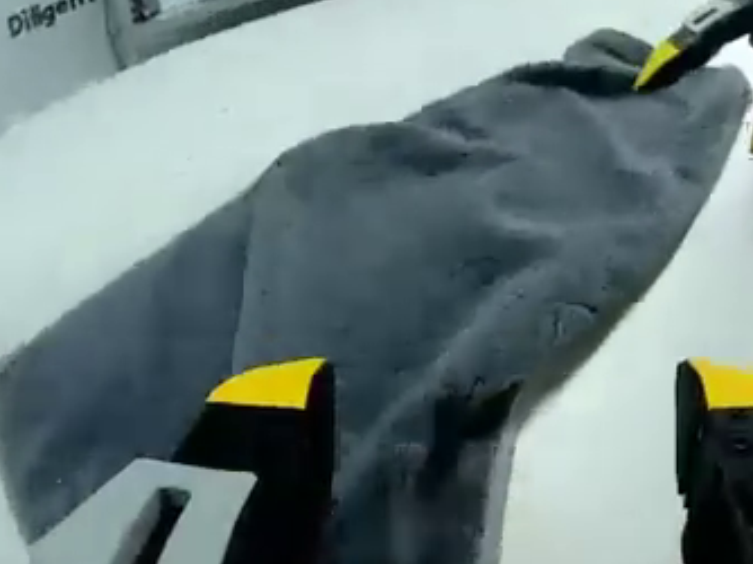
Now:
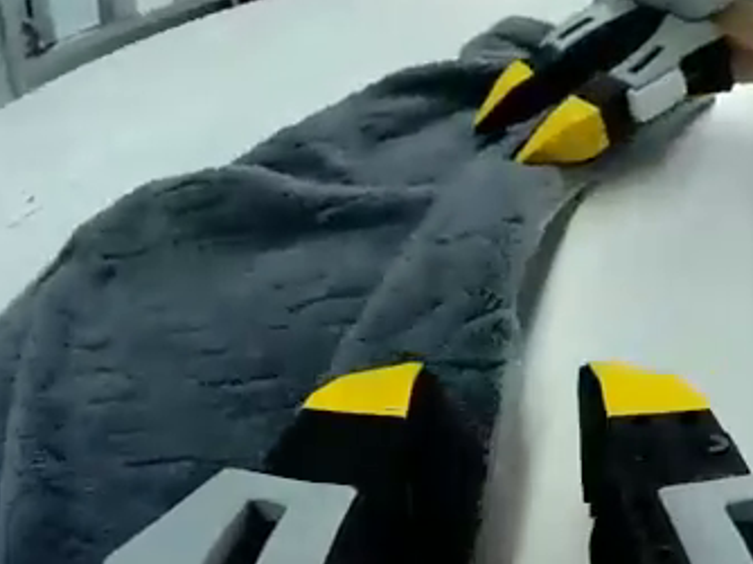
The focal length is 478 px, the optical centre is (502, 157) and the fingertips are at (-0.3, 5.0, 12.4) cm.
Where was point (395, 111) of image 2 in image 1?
[530, 95]
